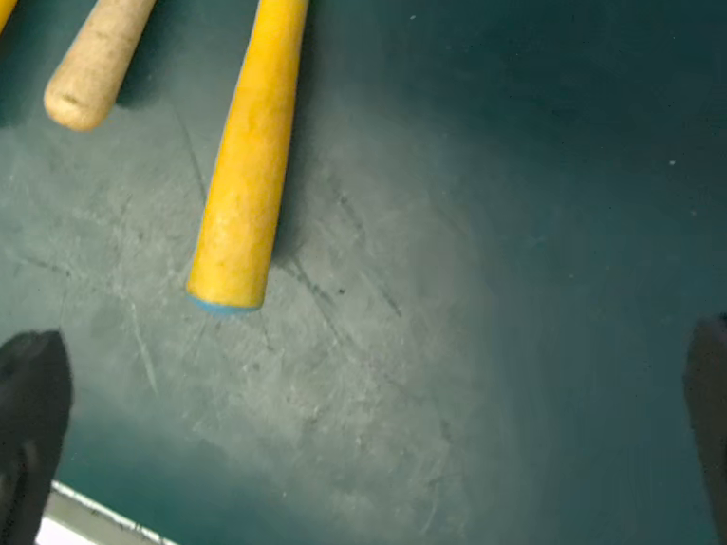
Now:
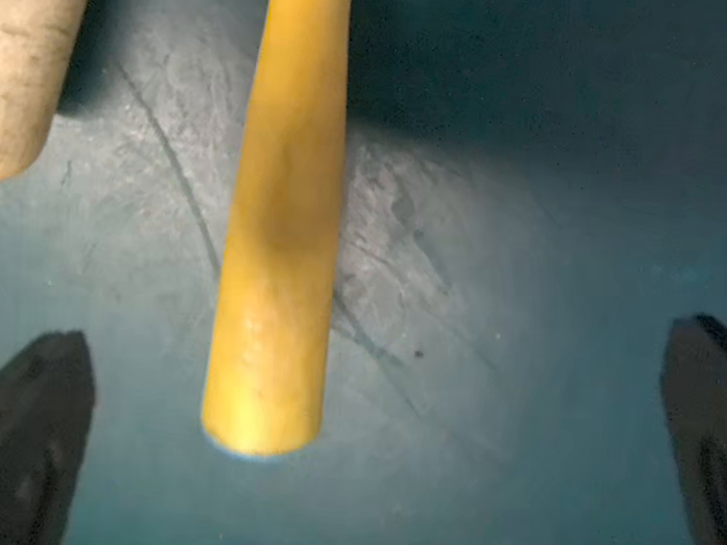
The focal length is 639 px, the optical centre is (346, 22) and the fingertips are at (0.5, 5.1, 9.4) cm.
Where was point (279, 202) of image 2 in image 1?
[245, 146]
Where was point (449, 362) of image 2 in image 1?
[362, 298]
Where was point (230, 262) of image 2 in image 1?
[213, 185]
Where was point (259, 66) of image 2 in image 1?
[242, 68]
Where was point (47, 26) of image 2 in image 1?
[121, 35]
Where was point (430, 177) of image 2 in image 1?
[353, 160]
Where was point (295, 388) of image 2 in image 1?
[246, 265]
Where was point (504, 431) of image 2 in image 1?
[400, 355]
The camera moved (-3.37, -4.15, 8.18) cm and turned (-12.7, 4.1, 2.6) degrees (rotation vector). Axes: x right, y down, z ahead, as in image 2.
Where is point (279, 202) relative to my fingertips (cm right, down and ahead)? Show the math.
Same point in image 1: (245, 146)
Lens distortion: small
Without the rotation = (245, 146) rotated by (12.7, -4.1, -2.6) degrees = (202, 9)
Shift in y = 9 − 202 = -193 px
Pixels from centre = 9 − 22 = -13 px
Depth = (focal length × move down − pixels from centre × move ahead) / shift = (639 × (-4.15) − (-13) × 8.18) / (-193) = (-2651.85 − (-106.34)) / (-193) = -2545.51 / (-193) = 13.2 cm
Right of the camera ≈ -1.4 cm
Down from the camera ≈ 3.5 cm
From the fingertips = (right, down, depth) − fingertips = (-1.4, 3.5, 13.2) − (0.5, 5.1, 9.4) = (-1.9, -1.6, 3.8) cm
Would closing now pinch that exact spot? no
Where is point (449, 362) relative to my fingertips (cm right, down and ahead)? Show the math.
Same point in image 1: (362, 298)
Lens distortion: small
Without the rotation = (362, 298) rotated by (12.7, -4.1, -2.6) degrees = (325, 142)
Shift in y = 142 − 362 = -220 px
Pixels from centre = 142 − 22 = 120 px
Depth = (focal length × move down − pixels from centre × move ahead) / shift = (639 × (-4.15) − 120 × 8.18) / (-220) = (-2651.85 − 981.6) / (-220) = -3633.45 / (-220) = 16.5 cm
Right of the camera ≈ 2.7 cm
Down from the camera ≈ 8.2 cm
From the fingertips = (right, down, depth) − fingertips = (2.7, 8.2, 16.5) − (0.5, 5.1, 9.4) = (2.2, 3.1, 7.1) cm
Would closing now pinch that exact spot? no
